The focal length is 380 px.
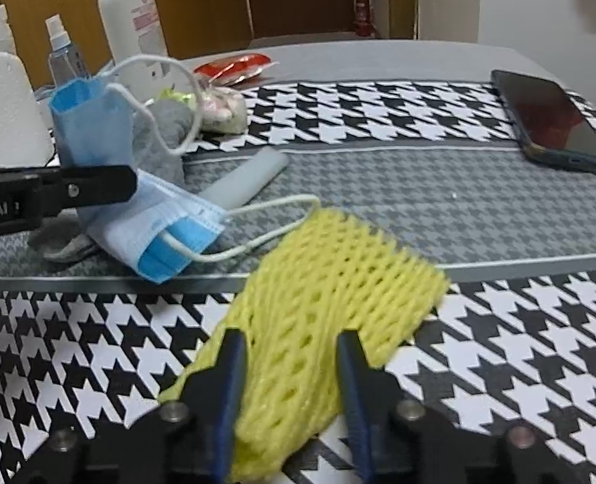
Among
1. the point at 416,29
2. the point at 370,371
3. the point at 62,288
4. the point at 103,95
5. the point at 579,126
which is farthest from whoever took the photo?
the point at 416,29

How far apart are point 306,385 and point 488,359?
72 millimetres

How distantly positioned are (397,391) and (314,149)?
0.603 feet

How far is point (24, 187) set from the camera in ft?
0.339

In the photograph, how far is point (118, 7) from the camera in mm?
268

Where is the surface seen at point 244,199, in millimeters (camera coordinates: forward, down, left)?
(203, -23, 29)

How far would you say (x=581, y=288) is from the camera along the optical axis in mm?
140

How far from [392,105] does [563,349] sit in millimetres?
225

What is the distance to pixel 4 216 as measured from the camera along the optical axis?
0.320 feet

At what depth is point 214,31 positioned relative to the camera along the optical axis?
225.6 cm

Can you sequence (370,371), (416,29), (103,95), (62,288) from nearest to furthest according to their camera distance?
(370,371) < (103,95) < (62,288) < (416,29)

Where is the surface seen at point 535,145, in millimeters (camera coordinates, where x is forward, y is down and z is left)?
(208, -63, -157)

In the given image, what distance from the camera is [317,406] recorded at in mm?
111

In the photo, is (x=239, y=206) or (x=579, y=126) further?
(x=579, y=126)

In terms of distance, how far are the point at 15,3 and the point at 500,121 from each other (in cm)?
177.1

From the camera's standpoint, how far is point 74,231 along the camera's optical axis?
0.192 m

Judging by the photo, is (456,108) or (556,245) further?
(456,108)

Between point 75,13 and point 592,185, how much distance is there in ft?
5.319

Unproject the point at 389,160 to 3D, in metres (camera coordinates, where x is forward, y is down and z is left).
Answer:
(0.225, -0.050, -0.057)

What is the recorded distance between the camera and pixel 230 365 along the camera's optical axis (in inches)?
3.87

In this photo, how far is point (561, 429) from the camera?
0.323ft

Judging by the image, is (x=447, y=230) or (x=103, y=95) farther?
(x=447, y=230)

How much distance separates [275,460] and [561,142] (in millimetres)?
258
